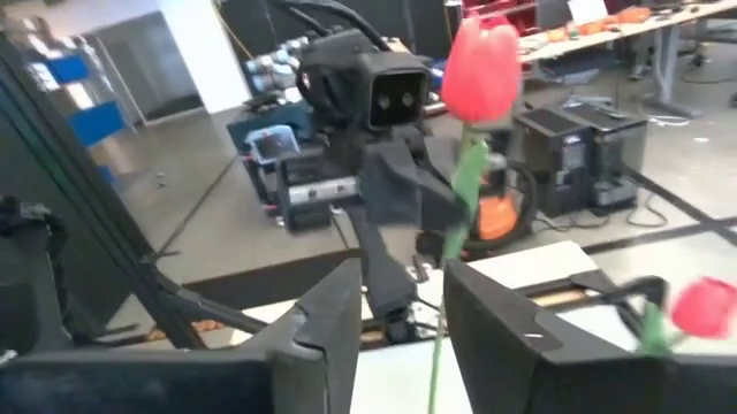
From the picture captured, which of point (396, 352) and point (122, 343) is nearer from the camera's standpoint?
point (396, 352)

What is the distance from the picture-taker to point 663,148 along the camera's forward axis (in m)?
2.543

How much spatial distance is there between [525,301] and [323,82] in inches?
10.41

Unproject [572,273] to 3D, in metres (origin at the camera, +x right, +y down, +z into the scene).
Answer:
(0.377, 0.119, 0.689)

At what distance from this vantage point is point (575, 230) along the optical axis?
2066 millimetres

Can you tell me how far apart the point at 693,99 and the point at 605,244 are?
2092 millimetres

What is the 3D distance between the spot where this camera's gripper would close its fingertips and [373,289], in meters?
0.489

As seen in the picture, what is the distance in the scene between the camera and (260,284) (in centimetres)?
233.5

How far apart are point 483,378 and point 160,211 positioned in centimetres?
420.5

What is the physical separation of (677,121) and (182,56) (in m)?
5.007

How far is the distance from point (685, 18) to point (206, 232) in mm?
3804

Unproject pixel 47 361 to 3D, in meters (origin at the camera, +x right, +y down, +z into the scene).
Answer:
(-0.030, 0.014, 0.035)

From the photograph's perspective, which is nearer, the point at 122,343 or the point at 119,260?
the point at 119,260

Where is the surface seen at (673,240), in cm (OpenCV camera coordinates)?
(150.4, 15.7, 183.0)

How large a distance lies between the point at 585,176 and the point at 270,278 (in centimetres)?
197.1

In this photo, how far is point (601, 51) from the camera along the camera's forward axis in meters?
2.946

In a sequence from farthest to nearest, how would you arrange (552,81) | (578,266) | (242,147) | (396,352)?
(552,81) > (242,147) > (578,266) > (396,352)

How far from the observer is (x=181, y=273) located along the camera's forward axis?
2.670 metres

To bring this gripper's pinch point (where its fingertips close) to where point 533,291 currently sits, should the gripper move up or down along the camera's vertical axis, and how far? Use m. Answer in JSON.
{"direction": "down", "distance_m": 0.130}

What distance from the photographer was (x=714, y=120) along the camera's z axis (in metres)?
2.690

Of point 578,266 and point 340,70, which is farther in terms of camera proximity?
point 578,266

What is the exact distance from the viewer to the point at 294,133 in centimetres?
254.3

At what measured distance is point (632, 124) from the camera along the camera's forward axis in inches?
73.84

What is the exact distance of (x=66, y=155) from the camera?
469mm

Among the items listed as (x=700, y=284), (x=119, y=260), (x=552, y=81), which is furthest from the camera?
(x=552, y=81)

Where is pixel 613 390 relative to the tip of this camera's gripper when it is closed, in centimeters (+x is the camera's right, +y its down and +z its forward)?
(1.8, 0.3, -6.6)

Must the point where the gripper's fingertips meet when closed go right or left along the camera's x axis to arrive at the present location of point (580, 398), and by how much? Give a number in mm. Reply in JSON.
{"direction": "right", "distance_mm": 17}
